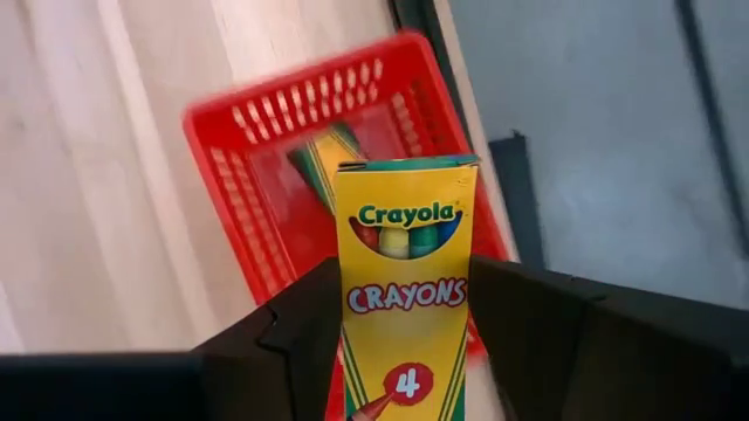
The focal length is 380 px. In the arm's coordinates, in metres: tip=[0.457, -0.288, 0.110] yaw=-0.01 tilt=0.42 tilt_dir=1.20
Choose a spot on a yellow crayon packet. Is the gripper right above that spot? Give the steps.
Yellow crayon packet: pixel (406, 281)
Where the gripper would land: (411, 273)
Gap right in the picture ≈ -0.004 m
Gap up in the picture ≈ 0.000 m
Picture right, in the arm's axes = (cos(yaw), sin(yaw)) = (cos(-0.01), sin(-0.01)) = (1.000, -0.010)
Picture up, in the arm's axes = (-sin(yaw), cos(yaw)) = (0.010, 1.000)
Move = gap right × picture right + gap up × picture up = -0.004 × (1.000, -0.010) + 0.000 × (0.010, 1.000) = (-0.004, 0.000) m
Goal = tip + move = (0.457, -0.288) + (-0.004, 0.000) = (0.453, -0.288) m
Distance to move = √((-0.004)² + 0.000²) = 0.004 m
Lined up (within 0.02 m)? 0.004 < 0.02, so yes
